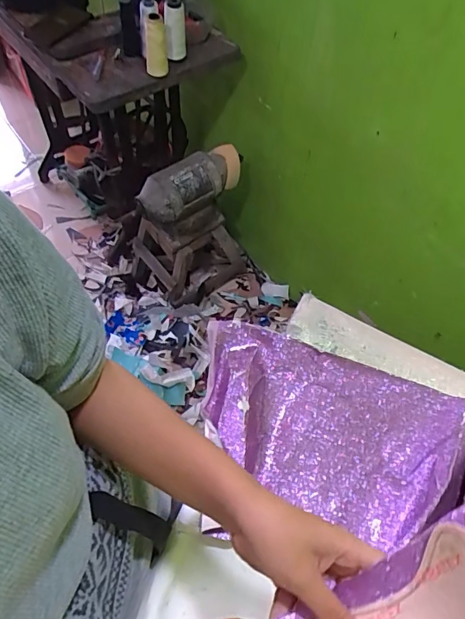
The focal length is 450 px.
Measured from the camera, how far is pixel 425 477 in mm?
529

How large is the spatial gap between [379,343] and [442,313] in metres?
0.47

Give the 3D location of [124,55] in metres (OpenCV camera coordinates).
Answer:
(-0.245, -0.580, 1.033)

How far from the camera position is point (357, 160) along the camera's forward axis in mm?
1153

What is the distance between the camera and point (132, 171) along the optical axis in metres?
1.43

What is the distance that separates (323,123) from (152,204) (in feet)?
1.57

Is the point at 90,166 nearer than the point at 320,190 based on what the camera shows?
No

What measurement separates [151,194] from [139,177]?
1.142 ft

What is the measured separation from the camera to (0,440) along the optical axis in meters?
0.24

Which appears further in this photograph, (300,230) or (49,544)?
(300,230)

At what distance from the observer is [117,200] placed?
148.0cm

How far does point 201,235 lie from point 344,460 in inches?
33.84

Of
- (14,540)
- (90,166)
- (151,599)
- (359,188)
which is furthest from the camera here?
(90,166)

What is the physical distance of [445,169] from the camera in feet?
3.38

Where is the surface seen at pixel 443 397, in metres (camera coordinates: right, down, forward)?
(0.273, 0.113, 0.587)

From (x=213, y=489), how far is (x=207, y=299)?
4.016 ft

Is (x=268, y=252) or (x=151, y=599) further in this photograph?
(x=268, y=252)

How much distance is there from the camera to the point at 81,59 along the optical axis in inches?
39.68

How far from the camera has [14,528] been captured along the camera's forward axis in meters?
0.25

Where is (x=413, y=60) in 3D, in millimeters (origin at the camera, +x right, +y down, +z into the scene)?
(336, -463, 842)

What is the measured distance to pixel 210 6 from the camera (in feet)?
3.83

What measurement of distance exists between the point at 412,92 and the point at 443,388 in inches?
25.22

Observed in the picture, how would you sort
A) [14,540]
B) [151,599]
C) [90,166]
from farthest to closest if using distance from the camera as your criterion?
[90,166] → [151,599] → [14,540]
